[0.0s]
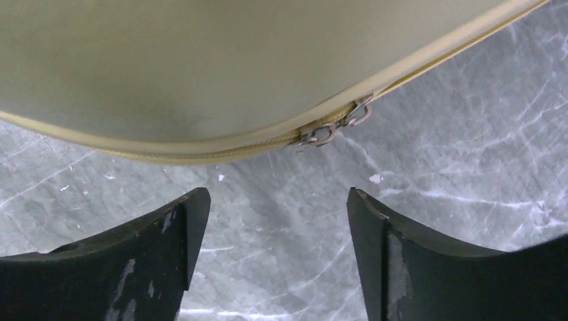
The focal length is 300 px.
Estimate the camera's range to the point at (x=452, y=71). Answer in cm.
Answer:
approximately 25.7 centimetres
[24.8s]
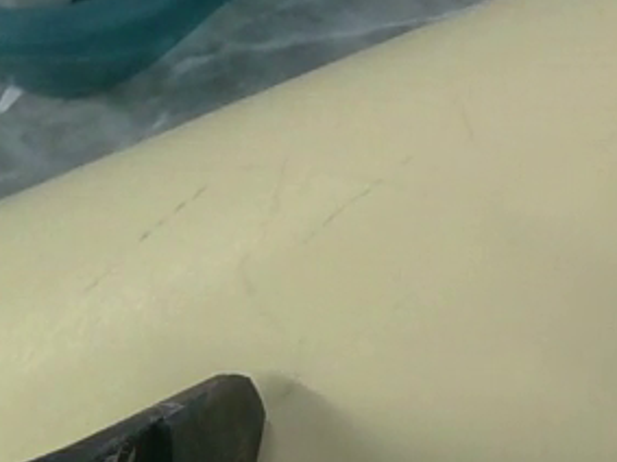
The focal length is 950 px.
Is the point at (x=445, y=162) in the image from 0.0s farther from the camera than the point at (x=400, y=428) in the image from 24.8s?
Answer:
yes
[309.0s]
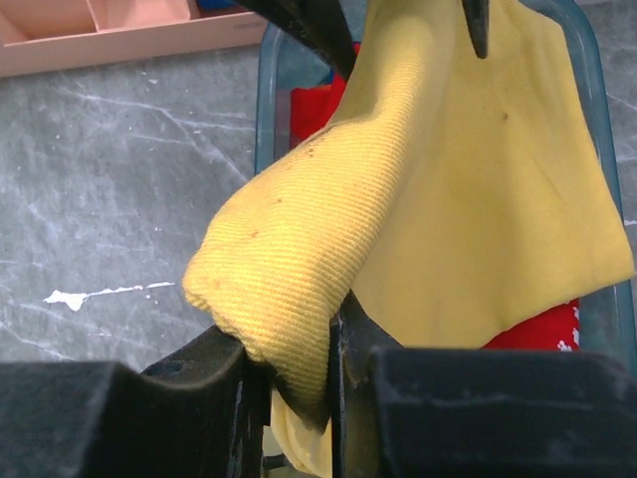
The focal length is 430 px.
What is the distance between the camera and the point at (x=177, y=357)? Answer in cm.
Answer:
approximately 8.1 centimetres
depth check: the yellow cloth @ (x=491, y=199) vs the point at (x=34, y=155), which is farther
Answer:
the point at (x=34, y=155)
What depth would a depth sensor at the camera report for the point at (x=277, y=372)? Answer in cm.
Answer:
approximately 9.1 centimetres
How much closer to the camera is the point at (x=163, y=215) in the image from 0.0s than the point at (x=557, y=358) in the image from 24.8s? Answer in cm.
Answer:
6.1 centimetres
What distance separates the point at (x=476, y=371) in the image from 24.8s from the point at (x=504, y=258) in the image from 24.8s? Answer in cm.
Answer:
approximately 2.3 centimetres
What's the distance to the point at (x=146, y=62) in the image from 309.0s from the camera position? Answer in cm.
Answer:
approximately 41.1 centimetres
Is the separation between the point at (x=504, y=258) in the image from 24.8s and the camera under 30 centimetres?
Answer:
yes
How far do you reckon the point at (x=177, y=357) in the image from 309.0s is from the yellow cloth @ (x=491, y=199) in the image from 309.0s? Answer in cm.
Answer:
approximately 17.1 centimetres
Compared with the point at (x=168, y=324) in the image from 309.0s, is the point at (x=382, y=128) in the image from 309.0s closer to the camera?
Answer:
yes
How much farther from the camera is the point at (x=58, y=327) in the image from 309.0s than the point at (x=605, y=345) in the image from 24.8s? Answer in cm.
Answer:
20.5 centimetres
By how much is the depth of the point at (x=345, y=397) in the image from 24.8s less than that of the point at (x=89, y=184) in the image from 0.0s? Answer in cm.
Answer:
3.4 centimetres
